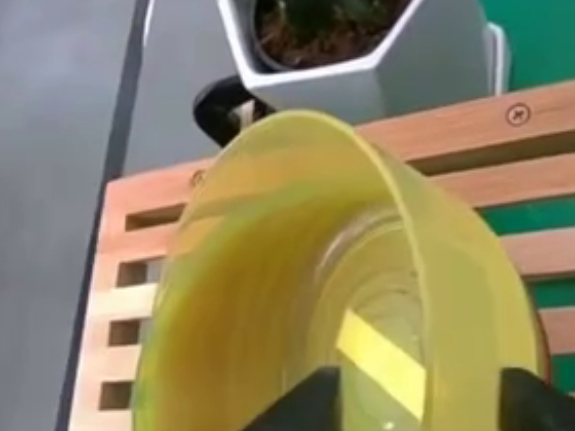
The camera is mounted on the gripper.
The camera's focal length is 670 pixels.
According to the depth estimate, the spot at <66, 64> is 2.399 metres from the camera.
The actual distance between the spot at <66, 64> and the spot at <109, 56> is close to 0.199 metres.
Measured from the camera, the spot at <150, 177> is 0.321 metres away.
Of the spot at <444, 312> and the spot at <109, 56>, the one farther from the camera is the spot at <109, 56>.
